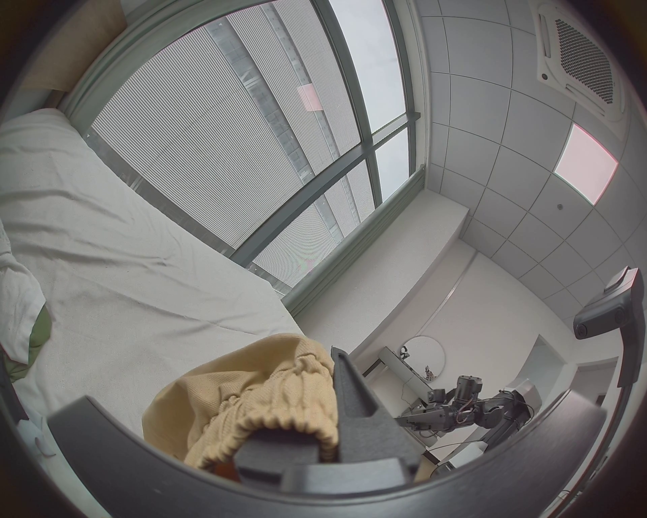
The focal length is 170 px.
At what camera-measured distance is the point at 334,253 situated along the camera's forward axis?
6.258 ft

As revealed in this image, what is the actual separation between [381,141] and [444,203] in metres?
1.511

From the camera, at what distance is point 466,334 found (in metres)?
1.963

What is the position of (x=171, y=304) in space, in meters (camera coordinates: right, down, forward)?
(-0.449, 0.136, 0.407)

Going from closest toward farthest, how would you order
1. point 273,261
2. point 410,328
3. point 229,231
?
point 229,231 → point 273,261 → point 410,328

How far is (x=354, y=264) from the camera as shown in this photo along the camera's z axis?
7.333 ft

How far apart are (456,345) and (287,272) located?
2521mm

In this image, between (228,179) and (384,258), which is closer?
(228,179)

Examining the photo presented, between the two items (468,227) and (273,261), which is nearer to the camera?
(273,261)

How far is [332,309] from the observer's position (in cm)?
205.1

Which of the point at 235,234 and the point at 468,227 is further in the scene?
the point at 468,227

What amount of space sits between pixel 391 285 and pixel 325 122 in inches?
70.91

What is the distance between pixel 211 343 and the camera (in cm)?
44.4

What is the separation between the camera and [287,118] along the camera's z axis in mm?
996

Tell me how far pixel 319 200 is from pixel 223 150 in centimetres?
87.6

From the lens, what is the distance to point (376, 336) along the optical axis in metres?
2.190

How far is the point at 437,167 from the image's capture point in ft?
6.551

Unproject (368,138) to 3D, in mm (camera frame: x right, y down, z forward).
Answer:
(451, -1185, 1480)

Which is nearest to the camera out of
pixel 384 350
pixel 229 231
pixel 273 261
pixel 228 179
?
pixel 228 179

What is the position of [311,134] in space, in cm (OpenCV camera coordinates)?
(-8.3, -96.9, 117.8)

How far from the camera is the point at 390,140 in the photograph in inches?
65.79

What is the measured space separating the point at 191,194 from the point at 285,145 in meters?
0.730

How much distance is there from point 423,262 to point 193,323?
2.261 m
